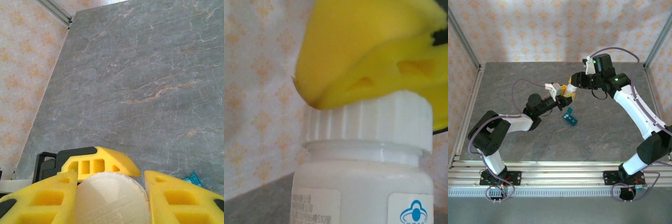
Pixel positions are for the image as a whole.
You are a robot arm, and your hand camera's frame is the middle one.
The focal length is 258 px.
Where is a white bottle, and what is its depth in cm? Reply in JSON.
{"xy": [358, 220], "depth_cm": 6.4}
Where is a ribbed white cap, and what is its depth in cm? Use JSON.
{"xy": [368, 122], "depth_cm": 6.6}
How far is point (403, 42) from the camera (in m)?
0.052
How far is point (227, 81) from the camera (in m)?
0.503
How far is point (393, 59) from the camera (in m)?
0.057
